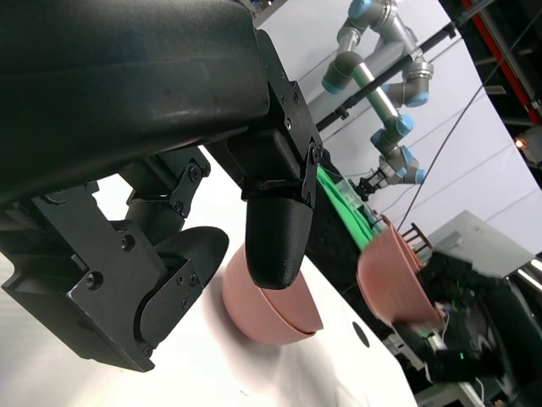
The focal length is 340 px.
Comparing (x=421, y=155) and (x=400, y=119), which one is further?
(x=421, y=155)

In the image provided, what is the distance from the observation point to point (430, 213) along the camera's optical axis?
7.091ft

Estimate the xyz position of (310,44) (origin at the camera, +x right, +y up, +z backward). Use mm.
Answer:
(217, 992, -2086)

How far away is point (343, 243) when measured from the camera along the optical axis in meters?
1.076

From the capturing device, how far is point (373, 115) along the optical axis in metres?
2.027

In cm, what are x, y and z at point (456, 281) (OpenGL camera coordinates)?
(16.9, -7.4, -31.3)

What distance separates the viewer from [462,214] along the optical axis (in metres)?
1.819

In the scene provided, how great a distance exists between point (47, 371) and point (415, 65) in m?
1.942

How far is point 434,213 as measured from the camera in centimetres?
215.9

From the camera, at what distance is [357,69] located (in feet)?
4.738

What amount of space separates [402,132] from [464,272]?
1.145 meters

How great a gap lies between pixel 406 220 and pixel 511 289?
1998 millimetres

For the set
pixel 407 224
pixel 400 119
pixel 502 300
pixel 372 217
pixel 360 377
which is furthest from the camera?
pixel 407 224

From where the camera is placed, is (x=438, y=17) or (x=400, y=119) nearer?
(x=400, y=119)

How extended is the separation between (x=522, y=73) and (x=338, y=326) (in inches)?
142.94

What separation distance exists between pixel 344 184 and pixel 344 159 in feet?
3.059

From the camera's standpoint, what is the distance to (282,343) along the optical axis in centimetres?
31.5

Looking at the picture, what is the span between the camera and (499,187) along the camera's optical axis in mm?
2079

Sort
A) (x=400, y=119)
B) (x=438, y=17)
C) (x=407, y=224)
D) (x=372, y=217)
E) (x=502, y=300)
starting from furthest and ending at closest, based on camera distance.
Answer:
(x=407, y=224) > (x=438, y=17) > (x=372, y=217) > (x=400, y=119) > (x=502, y=300)

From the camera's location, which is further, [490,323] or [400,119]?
[400,119]

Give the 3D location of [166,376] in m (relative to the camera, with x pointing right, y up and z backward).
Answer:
(-0.074, -0.117, -0.225)

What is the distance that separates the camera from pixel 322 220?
41.85 inches

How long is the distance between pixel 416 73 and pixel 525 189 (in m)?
1.062
